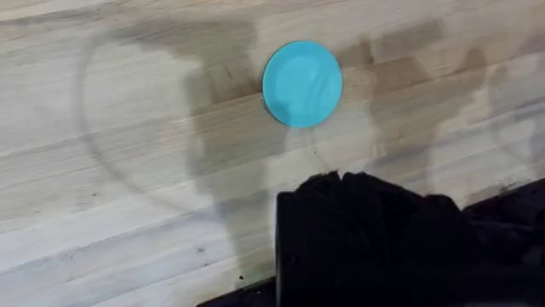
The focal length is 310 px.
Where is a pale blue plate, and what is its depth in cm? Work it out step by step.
Position in the image: (301, 75)
Endpoints: (302, 41), (302, 127)
Size in pixels = 127 − 41 = 86 px
Real size ≈ 11.5 cm
Distance from the camera = focal length × real size ÷ size in pixels = 310 × 11.5 ÷ 86 = 41.5 cm
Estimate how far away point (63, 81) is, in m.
0.359
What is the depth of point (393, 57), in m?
0.457
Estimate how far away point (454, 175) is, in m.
0.544
